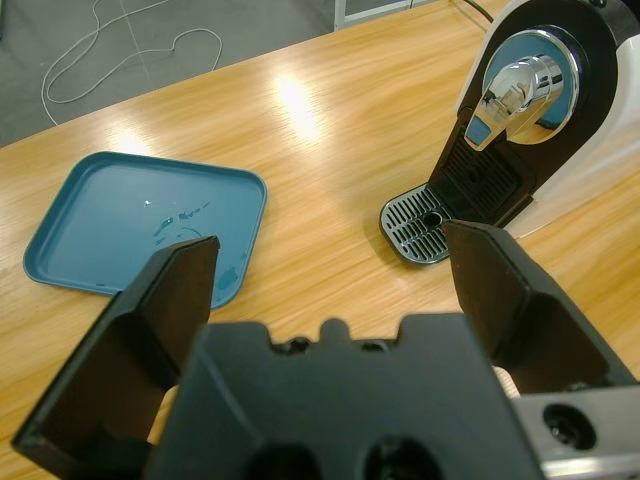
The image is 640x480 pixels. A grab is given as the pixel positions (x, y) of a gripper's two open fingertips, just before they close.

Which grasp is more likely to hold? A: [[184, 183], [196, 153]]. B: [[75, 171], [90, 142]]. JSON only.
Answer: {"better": "A", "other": "finger_hits_object"}

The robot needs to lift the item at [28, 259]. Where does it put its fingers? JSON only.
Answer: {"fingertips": [[164, 181], [176, 150]]}

